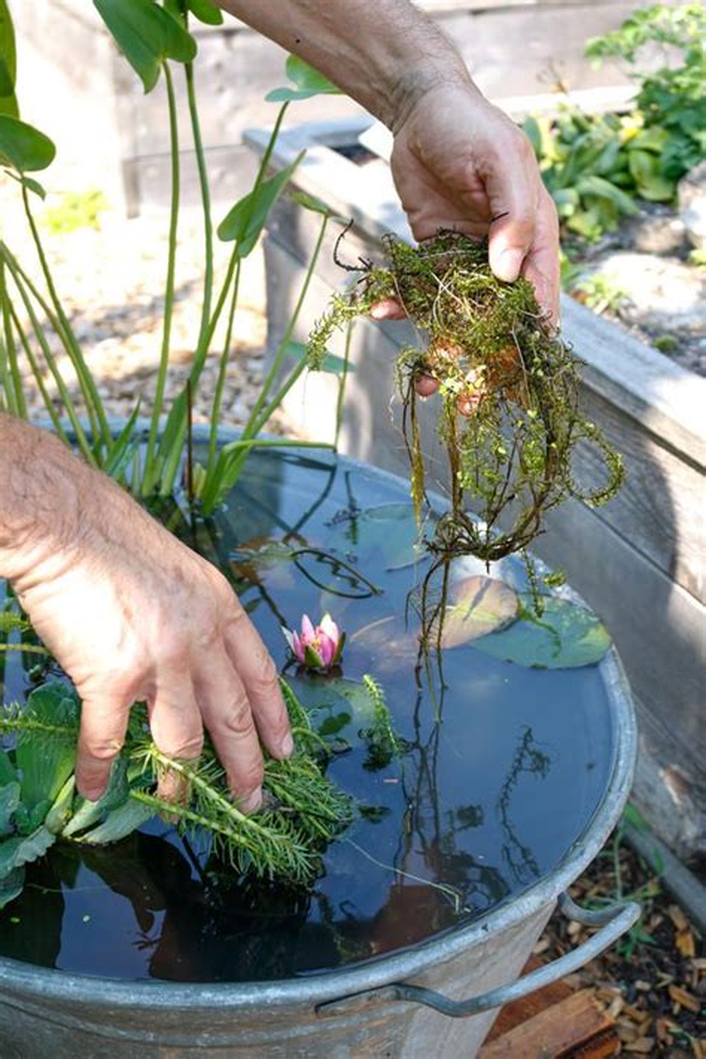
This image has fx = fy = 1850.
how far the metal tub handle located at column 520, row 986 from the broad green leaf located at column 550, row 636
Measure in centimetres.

26.0 cm

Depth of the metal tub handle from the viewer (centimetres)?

84.9 cm

